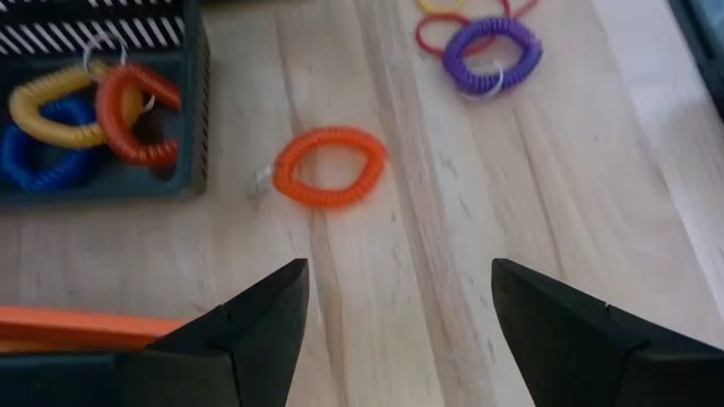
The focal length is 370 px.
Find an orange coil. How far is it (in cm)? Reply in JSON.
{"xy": [312, 197], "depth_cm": 18.0}
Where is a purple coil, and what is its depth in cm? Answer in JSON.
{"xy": [479, 85], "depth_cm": 19.3}
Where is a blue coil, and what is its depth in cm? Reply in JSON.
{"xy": [69, 111], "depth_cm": 18.5}
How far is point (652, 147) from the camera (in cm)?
19.5
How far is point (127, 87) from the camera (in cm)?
18.3
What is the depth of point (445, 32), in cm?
21.0
